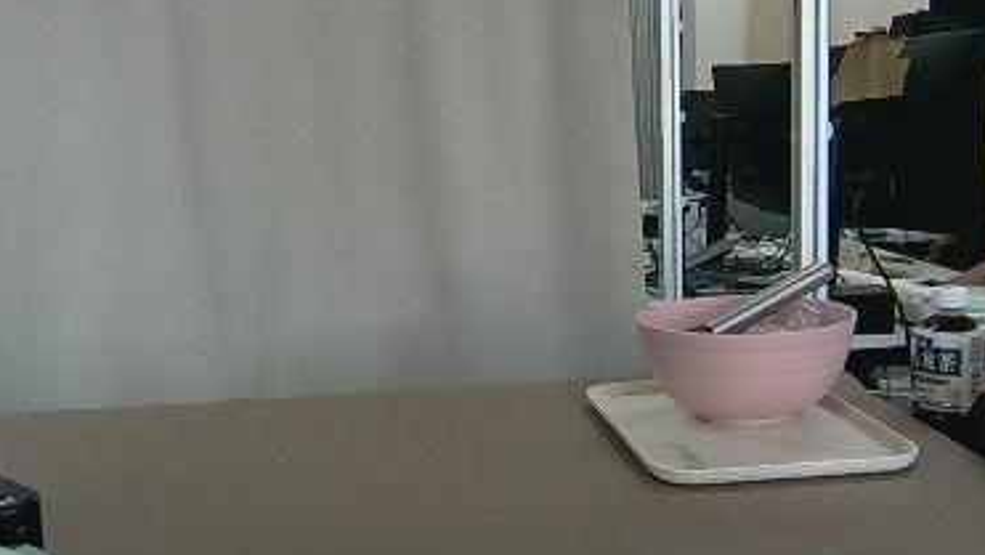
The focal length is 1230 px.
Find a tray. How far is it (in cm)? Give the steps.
Location: (834, 439)
Edge pixels: (614, 428), (915, 454)
Size in the image = √((915 - 614)² + (454 - 428)²) = 302 px
Actual size ≈ 25.6 cm
Depth = focal length · actual size / size in the image = 1230 · 25.6 / 302 = 104.3 cm
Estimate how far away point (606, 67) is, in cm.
186.9
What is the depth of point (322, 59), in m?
1.871
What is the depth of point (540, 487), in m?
0.992
